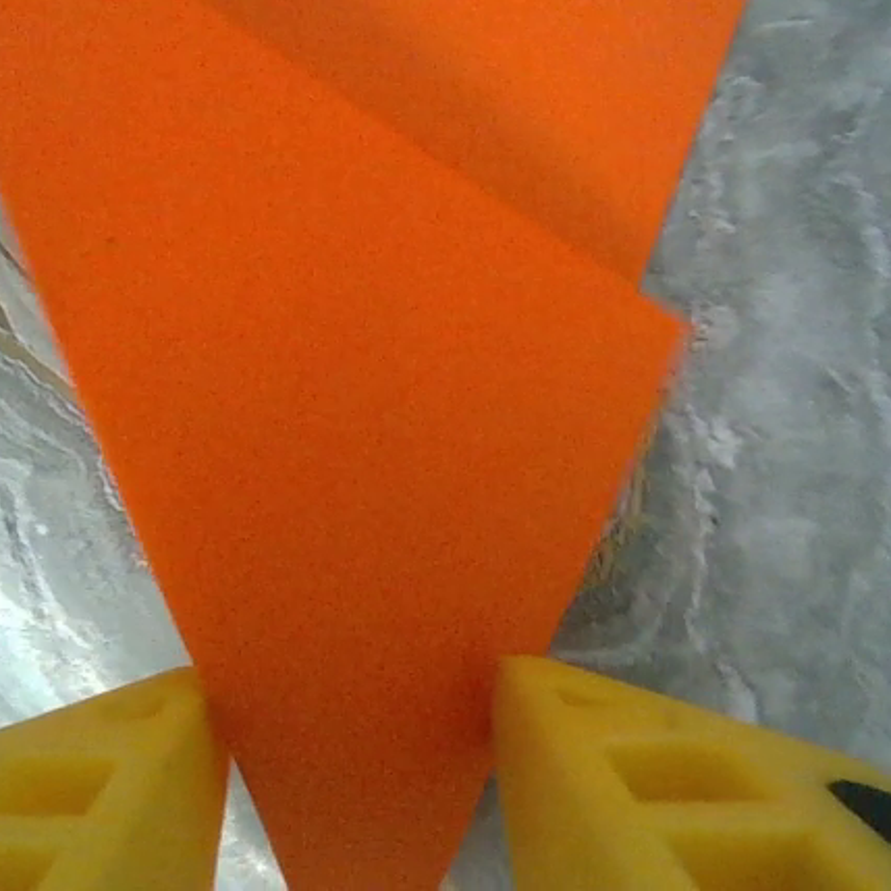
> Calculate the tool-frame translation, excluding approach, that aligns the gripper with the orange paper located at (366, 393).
0.1 cm right / 3.1 cm up
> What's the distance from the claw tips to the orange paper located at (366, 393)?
About 3.5 cm
